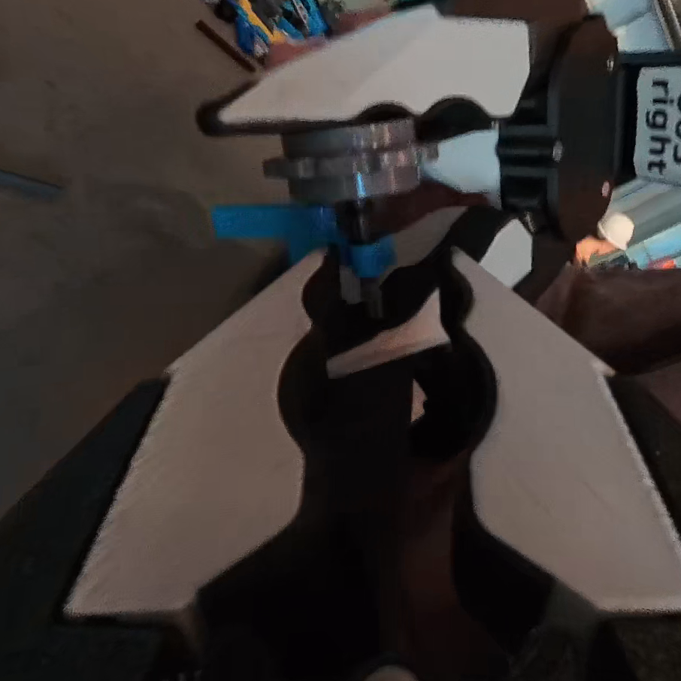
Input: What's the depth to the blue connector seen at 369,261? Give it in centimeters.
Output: 14.5
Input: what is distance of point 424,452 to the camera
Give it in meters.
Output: 0.349
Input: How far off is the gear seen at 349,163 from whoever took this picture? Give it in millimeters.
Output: 122
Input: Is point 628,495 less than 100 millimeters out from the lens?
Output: Yes.
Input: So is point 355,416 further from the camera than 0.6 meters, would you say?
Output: No.
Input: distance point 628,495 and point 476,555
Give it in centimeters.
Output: 2.0
